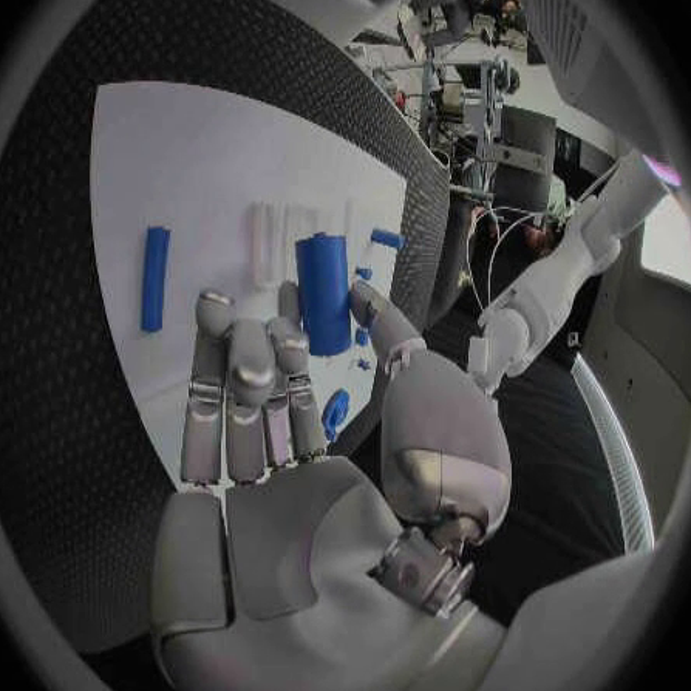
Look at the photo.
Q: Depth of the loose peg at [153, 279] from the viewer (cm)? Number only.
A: 8.4
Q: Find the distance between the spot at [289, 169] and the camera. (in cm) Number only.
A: 14.9
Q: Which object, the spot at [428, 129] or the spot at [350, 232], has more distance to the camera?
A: spot at [428, 129]
